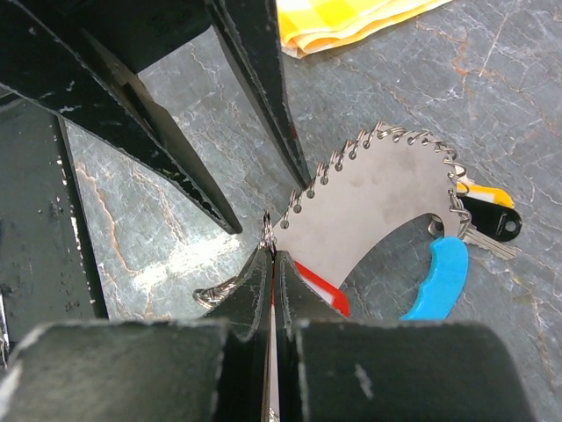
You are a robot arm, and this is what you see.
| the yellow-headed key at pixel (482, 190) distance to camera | 215 mm |
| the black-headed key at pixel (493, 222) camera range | 211 mm |
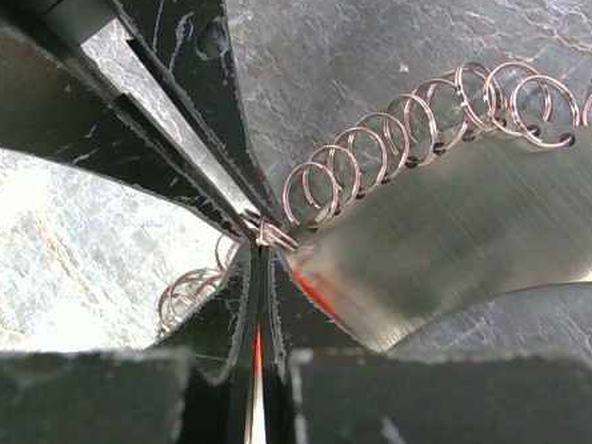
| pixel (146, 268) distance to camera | 201 mm |
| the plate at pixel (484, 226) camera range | 164 mm |
